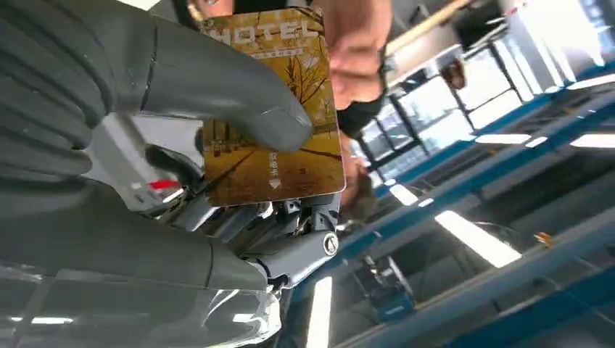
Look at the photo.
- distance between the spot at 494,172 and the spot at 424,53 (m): 2.22
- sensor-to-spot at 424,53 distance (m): 2.71
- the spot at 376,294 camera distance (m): 2.24
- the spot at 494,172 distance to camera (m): 4.07
